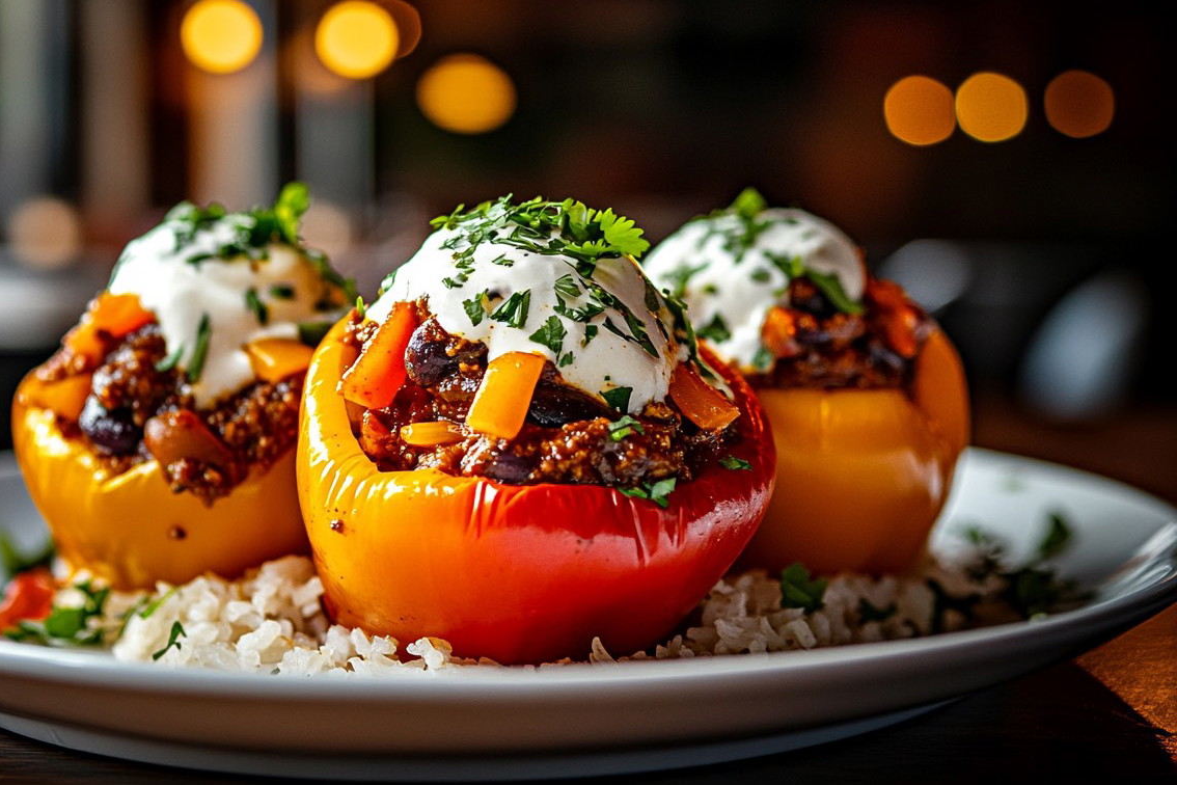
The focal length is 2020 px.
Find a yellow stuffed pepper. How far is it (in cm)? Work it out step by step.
Pixel: (183, 401)
Edge pixels: (102, 577), (289, 186)
Span in pixels = sqrt((289 - 102)^2 + (577 - 186)^2) = 433 px
Actual span: about 8.7 cm
Distance from the camera = focal length * actual span / span in pixels = 2020 * 8.7 / 433 = 40.6 cm
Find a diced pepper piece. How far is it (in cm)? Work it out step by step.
Pixel: (382, 360)
Edge pixels: (358, 404), (410, 303)
Span in pixels = sqrt((410 - 358)^2 + (404 - 303)^2) = 114 px
Actual span: about 2.0 cm
Distance from the camera = focal length * actual span / span in pixels = 2020 * 2.0 / 114 = 35.4 cm
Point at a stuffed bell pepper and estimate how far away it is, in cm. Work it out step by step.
Pixel: (524, 445)
Edge pixels: (302, 404), (767, 488)
Span in pixels = sqrt((767 - 302)^2 + (488 - 404)^2) = 473 px
Actual span: about 8.1 cm
Distance from the camera = focal length * actual span / span in pixels = 2020 * 8.1 / 473 = 34.6 cm
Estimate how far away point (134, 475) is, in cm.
39.8
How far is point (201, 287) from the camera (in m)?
0.408
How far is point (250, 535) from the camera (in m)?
0.394
